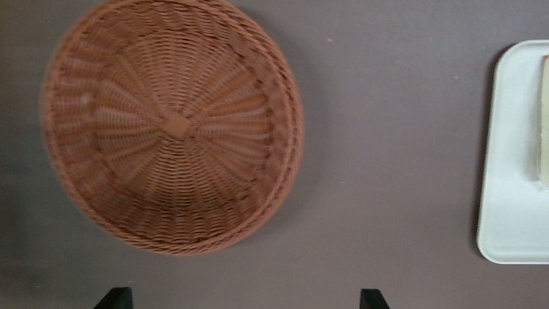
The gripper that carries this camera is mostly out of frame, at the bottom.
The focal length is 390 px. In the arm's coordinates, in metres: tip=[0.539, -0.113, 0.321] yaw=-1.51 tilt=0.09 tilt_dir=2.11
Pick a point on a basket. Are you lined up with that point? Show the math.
Basket: pixel (171, 106)
Going straight down, the gripper lands at: (283, 169)
Offset right in the image ≈ -0.133 m
Offset up in the image ≈ 0.067 m
Image right, in the arm's axes = (cos(yaw), sin(yaw)) = (cos(-1.51), sin(-1.51)) = (0.061, -0.998)
Image up, in the arm's axes = (-sin(yaw), cos(yaw)) = (0.998, 0.061)
Move = offset right · image right + offset up · image up = -0.133 · (0.061, -0.998) + 0.067 · (0.998, 0.061) = (0.059, 0.137) m
Goal = tip + move = (0.539, -0.113) + (0.059, 0.137) = (0.598, 0.024) m
Length of the move = √(0.059² + 0.137²) = 0.149 m
Lined up (within 0.02 m)? 0.149 ≥ 0.02, so no
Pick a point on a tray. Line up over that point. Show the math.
Tray: pixel (530, 224)
Going straight down, the gripper lands at: (283, 169)
Offset right in the image ≈ 0.301 m
Offset up in the image ≈ -0.082 m
Image right, in the arm's axes = (cos(yaw), sin(yaw)) = (cos(-1.51), sin(-1.51)) = (0.061, -0.998)
Image up, in the arm's axes = (-sin(yaw), cos(yaw)) = (0.998, 0.061)
Move = offset right · image right + offset up · image up = 0.301 · (0.061, -0.998) + (-0.082) · (0.998, 0.061) = (-0.063, -0.305) m
Goal = tip + move = (0.539, -0.113) + (-0.063, -0.305) = (0.476, -0.418) m
Length of the move = √((-0.063)² + (-0.305)²) = 0.311 m
Lined up before moving (within 0.02 m)? 0.311 ≥ 0.02, so no
